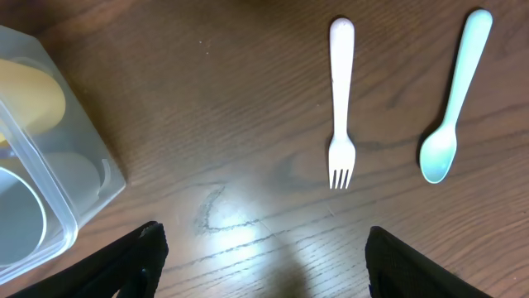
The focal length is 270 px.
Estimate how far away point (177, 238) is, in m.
0.282
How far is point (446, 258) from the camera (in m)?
0.287
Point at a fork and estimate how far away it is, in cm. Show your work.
Location: (340, 98)
Endpoints: (341, 17), (341, 188)
Span in the image = 188 - 17 = 171 px
Real span ≈ 15.9 cm
Distance = focal length * real span / span in the image = 270 * 15.9 / 171 = 25.1 cm
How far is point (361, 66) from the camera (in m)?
0.248
